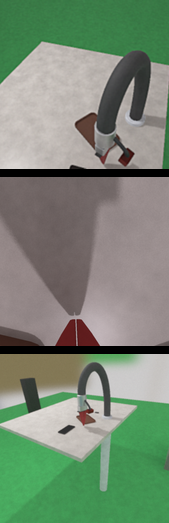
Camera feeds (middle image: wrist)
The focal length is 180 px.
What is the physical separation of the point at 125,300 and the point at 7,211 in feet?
0.358

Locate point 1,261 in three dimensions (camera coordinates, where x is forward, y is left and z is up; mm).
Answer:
(129, 61, 0)

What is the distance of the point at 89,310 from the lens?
142 millimetres

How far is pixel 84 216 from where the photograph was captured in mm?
127

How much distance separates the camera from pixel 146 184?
0.126 metres

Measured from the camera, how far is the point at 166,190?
5.01 inches

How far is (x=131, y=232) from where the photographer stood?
13.2 centimetres

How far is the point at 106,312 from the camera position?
144 mm

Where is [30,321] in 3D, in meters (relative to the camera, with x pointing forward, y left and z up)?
(0.141, 0.043, -0.048)

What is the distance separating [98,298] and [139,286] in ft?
0.107

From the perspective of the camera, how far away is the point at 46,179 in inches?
4.73

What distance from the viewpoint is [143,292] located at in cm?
14.2

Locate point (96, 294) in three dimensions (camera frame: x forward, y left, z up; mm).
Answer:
(140, -9, -25)

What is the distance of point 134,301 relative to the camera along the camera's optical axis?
0.143 m
